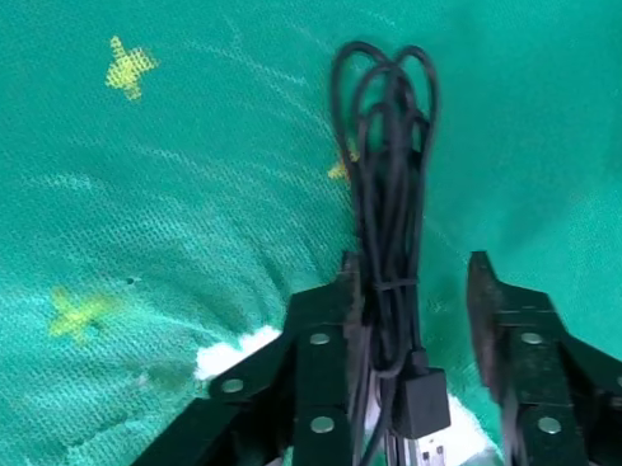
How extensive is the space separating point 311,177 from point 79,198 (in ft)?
0.206

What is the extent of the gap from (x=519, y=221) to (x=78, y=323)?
0.141 m

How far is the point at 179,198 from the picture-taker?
0.160m

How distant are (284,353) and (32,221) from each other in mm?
85

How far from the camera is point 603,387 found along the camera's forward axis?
0.285 ft

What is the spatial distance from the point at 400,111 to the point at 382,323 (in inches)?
2.67

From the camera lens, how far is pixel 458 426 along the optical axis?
0.589 feet

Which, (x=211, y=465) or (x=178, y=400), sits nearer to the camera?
(x=211, y=465)

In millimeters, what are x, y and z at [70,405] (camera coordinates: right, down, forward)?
(-62, 46, 151)

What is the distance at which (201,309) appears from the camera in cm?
16.0

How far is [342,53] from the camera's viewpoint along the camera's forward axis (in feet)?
0.564

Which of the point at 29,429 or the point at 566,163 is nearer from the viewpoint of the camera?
the point at 29,429

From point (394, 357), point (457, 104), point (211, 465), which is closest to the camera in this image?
point (211, 465)

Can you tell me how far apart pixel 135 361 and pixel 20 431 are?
0.032 metres

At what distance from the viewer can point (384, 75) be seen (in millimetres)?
174

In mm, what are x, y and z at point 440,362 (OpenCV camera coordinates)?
(43, 43, 179)

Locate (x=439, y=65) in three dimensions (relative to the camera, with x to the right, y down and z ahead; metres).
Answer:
(0.042, -0.055, 0.181)

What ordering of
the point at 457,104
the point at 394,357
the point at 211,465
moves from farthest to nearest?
1. the point at 457,104
2. the point at 394,357
3. the point at 211,465

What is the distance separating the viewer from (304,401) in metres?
0.087

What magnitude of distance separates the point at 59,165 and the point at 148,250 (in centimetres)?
3.1

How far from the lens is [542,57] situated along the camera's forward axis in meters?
0.192

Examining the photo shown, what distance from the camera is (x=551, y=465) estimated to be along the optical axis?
2.77 inches

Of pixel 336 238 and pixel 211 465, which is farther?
pixel 336 238
